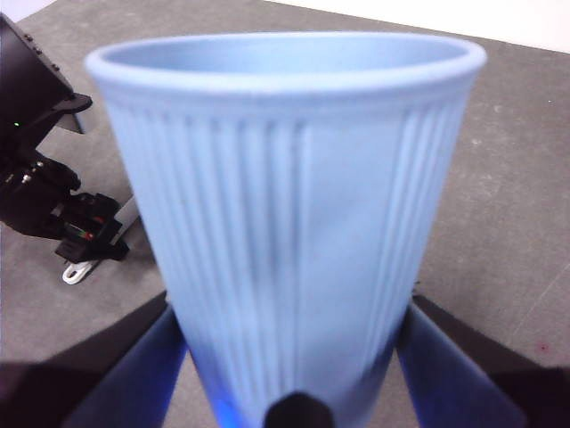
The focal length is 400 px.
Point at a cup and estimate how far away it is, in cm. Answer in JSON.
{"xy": [295, 204], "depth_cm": 6.4}
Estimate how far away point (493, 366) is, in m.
0.073
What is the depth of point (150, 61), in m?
0.090
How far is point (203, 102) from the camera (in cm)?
5.4
